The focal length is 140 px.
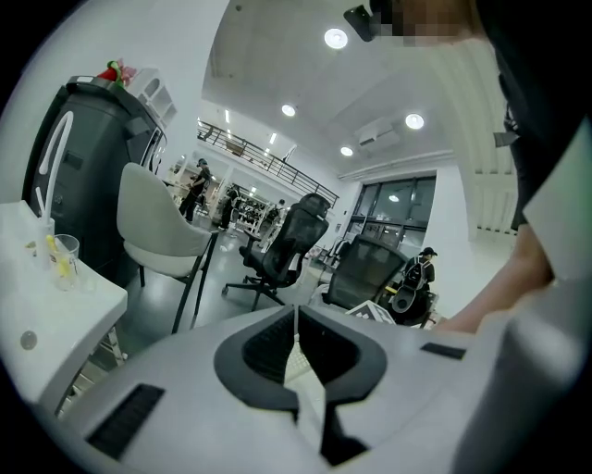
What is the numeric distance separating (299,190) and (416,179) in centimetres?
468.6

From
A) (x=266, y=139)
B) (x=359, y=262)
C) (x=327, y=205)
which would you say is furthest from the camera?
(x=266, y=139)

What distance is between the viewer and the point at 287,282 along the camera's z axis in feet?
4.09

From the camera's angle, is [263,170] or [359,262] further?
[263,170]

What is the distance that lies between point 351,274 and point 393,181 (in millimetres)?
5713

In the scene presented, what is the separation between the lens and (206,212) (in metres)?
4.73

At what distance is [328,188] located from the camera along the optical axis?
21.606ft

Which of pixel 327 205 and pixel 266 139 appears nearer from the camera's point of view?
pixel 327 205

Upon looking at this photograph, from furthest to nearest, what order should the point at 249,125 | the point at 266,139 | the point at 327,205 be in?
the point at 266,139
the point at 249,125
the point at 327,205

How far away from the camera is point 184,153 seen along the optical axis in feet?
8.69

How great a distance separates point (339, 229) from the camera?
6083 mm

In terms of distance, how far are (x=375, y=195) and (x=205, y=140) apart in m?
7.43

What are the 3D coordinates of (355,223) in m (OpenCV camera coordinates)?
(2.650, -0.588, 5.842)

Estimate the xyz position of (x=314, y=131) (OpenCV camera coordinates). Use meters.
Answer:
(0.827, -4.655, 5.309)

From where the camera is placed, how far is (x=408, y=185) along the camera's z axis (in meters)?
4.14

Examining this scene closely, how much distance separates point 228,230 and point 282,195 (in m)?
2.84

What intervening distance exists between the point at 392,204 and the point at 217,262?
223.59 inches

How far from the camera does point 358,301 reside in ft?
3.47

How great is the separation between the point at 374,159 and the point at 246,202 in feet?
18.83

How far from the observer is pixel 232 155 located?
4.77 metres

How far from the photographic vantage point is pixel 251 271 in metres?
2.05

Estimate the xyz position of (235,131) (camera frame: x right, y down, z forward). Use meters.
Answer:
(-2.684, -4.714, 5.115)

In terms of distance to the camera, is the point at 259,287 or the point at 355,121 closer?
the point at 259,287
